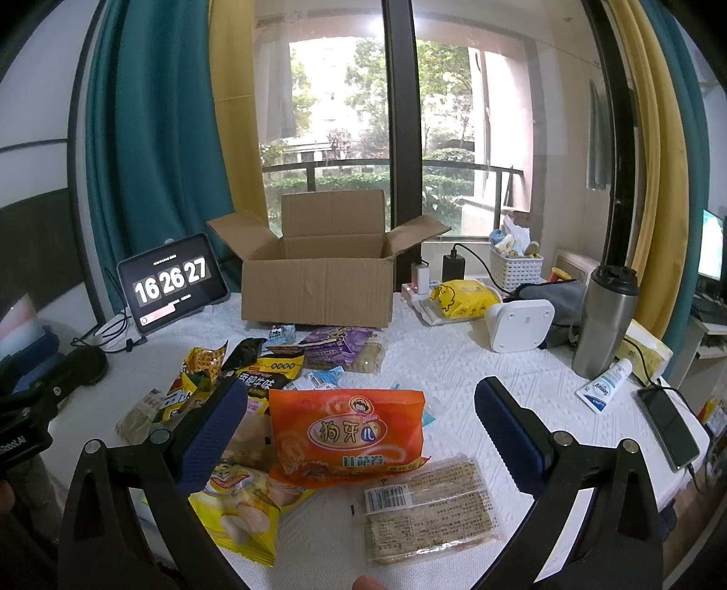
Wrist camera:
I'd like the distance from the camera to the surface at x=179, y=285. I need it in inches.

Maybe 21.8 inches.

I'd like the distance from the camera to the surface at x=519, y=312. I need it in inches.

Maybe 14.2 inches.

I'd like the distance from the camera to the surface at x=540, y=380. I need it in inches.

Maybe 13.2 inches.

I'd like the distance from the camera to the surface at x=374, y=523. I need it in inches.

Maybe 6.9 inches.

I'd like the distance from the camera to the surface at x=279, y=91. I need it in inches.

Maybe 43.6 inches.

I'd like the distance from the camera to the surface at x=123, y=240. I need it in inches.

Maybe 21.5 inches.

